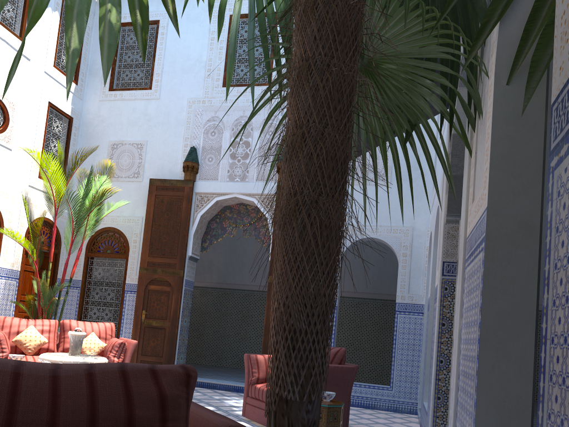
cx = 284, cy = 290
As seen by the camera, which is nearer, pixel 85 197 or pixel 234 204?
pixel 85 197

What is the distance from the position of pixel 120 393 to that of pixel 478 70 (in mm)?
1816

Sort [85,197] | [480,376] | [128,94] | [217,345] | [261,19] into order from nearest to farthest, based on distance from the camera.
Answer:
[480,376], [261,19], [85,197], [128,94], [217,345]

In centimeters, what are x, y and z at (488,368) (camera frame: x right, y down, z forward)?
(60, 23, 143)

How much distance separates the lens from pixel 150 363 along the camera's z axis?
5.91 metres

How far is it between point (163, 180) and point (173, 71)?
150cm

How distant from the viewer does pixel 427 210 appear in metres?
5.43

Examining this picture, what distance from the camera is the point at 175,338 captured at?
588 centimetres

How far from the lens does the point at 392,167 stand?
18.3ft

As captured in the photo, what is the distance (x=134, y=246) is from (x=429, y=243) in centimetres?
361

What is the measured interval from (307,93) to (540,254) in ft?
4.45

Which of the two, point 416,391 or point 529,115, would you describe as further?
point 416,391

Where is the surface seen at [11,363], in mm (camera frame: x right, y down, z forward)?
(-487, 131, 869)

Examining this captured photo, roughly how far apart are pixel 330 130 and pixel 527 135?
0.80 meters

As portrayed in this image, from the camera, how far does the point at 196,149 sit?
6156 millimetres

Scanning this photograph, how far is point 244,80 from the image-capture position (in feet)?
28.4

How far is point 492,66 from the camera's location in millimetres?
1575

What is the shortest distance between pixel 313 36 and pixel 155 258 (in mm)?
5269

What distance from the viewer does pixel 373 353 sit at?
763 cm

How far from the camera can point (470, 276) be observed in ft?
5.74

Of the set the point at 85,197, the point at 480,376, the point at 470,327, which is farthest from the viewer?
the point at 85,197

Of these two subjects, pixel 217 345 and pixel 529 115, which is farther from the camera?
pixel 217 345

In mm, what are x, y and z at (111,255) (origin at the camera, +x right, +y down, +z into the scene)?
(-2237, -452, 6290)
